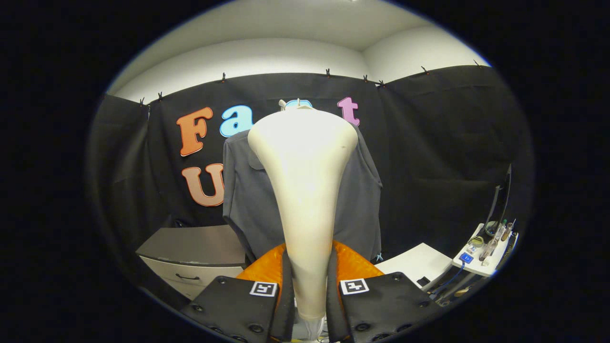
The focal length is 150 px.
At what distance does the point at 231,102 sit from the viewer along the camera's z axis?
851 millimetres

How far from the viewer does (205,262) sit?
32.0cm

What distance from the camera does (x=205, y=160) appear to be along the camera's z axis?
0.86m

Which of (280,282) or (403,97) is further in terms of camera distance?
(403,97)

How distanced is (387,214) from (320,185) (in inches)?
59.32

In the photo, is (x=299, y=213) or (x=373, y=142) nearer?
(x=299, y=213)

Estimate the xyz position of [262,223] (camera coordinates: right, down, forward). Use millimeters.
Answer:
(-121, 150, 368)

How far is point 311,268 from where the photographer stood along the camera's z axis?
3.74 inches

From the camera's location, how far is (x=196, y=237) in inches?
17.78

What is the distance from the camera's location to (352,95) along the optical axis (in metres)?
1.16

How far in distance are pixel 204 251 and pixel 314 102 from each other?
1.25m

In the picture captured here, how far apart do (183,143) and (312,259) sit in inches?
45.12

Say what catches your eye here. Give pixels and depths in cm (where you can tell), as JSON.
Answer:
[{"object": "cream-white garment steamer", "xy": [305, 190], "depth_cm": 10.2}, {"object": "dark grey collared shirt", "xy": [248, 200], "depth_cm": 35.6}, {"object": "small white shelf", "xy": [489, 268]}, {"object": "white table", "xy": [419, 262], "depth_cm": 59.8}, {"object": "grey drawer cabinet", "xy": [195, 252], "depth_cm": 35.9}]

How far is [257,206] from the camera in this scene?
0.36 meters

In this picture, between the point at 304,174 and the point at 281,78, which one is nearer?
the point at 304,174

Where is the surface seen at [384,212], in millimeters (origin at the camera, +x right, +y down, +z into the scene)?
(731, 429, 1318)

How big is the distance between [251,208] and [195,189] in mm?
831

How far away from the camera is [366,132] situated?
1.23m
